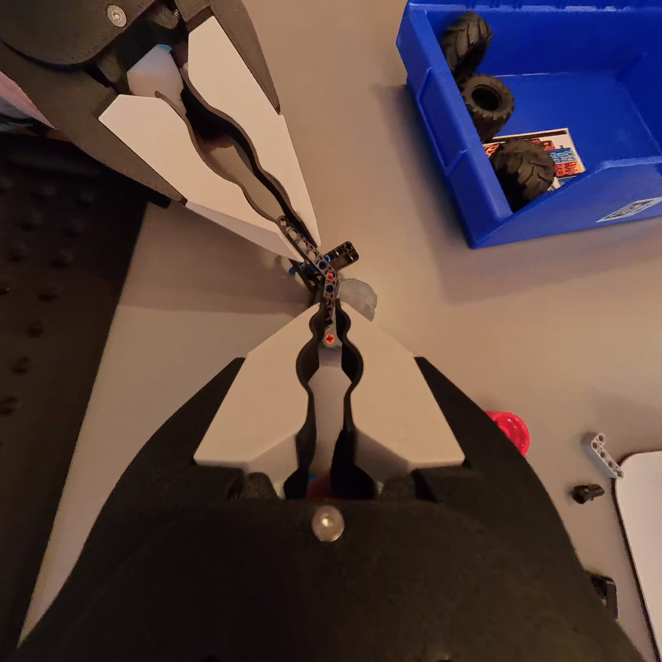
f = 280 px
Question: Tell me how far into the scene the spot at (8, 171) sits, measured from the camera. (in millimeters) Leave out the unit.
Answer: 178

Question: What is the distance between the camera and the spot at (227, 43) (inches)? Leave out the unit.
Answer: 4.7

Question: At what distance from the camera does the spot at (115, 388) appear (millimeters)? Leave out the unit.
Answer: 175

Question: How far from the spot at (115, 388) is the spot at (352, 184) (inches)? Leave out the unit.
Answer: 9.1

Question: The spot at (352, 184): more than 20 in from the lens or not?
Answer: No

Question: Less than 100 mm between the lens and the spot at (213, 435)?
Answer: Yes

